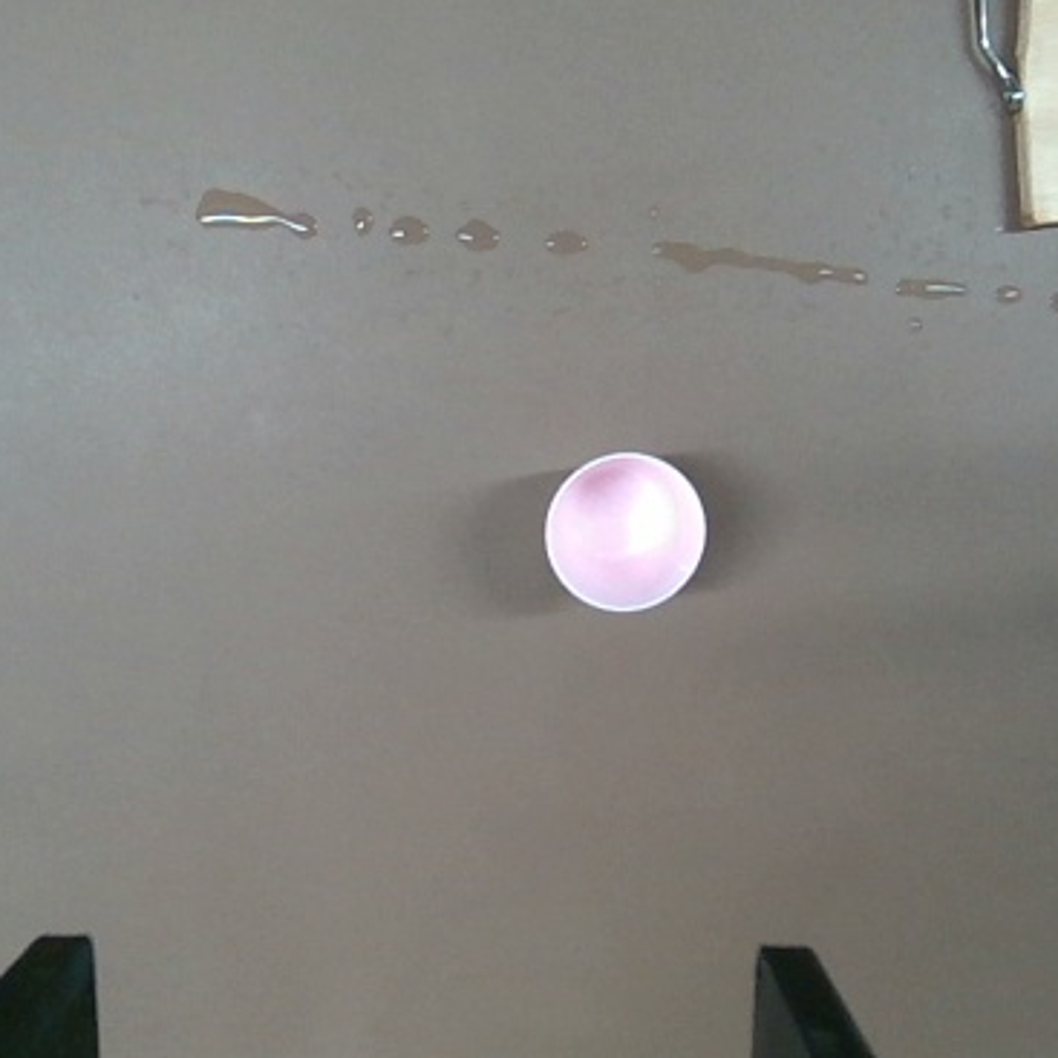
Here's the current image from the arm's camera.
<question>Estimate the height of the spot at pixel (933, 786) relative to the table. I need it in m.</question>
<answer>0.000 meters.</answer>
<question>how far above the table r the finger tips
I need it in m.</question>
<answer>0.468 meters.</answer>
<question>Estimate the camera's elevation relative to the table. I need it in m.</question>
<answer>0.617 meters.</answer>
